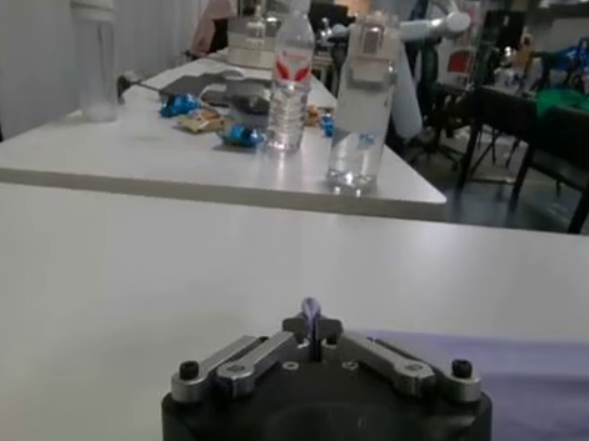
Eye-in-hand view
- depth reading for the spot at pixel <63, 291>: 27 cm
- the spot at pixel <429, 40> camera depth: 176 cm
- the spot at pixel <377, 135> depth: 52 cm
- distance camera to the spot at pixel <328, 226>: 42 cm
